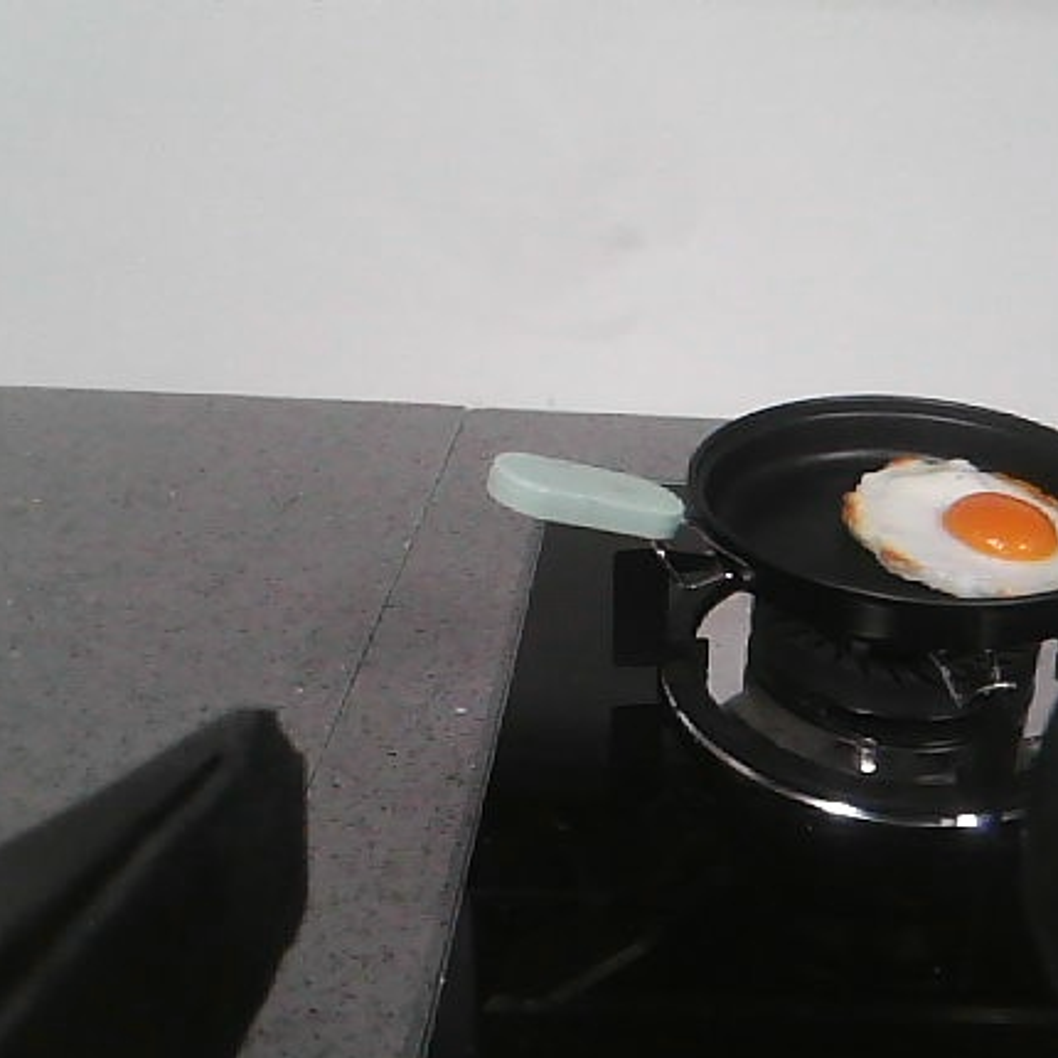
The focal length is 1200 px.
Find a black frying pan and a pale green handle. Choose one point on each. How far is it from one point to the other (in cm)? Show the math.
Black frying pan: at (771, 478), depth ≈ 48.8 cm
Pale green handle: at (552, 490), depth ≈ 36.3 cm
Difference in the image plane ≈ 7.4 cm
Depth difference = 48.8 - 36.3 = 12.5 cm
Straight-line distance = √(difference in the image plane² + depth difference²) = √(7.4² + 12.5²) = 14.5 cm
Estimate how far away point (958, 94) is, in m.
0.631
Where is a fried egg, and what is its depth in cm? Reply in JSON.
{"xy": [968, 530], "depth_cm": 43.1}
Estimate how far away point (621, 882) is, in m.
0.376
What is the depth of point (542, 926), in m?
0.358
